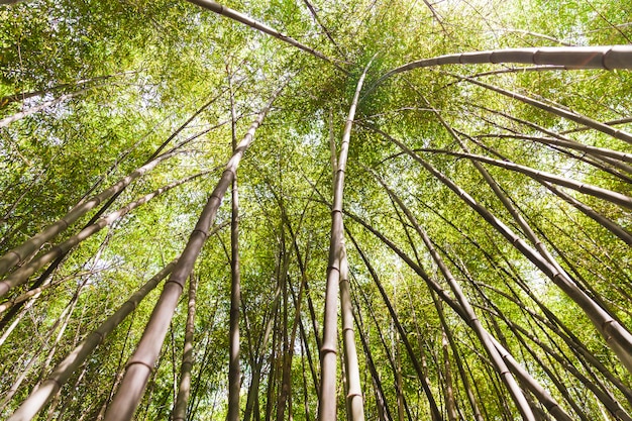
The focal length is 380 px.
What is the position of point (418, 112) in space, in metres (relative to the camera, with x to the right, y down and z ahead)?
(1.03, -0.99, 3.78)

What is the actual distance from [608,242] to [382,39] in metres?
3.56

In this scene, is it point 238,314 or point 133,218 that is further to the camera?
point 133,218

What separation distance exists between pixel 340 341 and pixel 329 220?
5.64 feet

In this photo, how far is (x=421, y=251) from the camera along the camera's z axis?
5.64 meters

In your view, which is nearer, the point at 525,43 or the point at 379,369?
the point at 525,43

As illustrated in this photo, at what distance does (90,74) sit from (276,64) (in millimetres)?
1947

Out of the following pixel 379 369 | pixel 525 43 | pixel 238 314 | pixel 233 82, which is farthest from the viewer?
pixel 379 369

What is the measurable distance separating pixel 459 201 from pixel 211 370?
4469 mm

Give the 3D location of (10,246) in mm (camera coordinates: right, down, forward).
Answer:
(-3523, 419, 4332)

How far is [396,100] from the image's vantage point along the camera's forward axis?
3955 mm

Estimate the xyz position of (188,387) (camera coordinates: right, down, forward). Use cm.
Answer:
(-69, 95, 202)

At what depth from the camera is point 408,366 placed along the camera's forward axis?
19.9 ft

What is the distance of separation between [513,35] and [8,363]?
620 centimetres

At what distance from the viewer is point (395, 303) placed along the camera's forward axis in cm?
453

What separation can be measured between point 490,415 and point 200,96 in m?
6.43

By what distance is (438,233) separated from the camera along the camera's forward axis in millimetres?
4832

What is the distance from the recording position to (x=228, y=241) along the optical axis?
5398mm

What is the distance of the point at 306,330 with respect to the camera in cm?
651

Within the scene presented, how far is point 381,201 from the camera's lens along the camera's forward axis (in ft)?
15.5

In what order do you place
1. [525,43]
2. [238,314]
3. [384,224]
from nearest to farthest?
1. [238,314]
2. [525,43]
3. [384,224]

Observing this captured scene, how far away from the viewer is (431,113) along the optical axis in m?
3.73

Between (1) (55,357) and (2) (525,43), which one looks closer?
(2) (525,43)
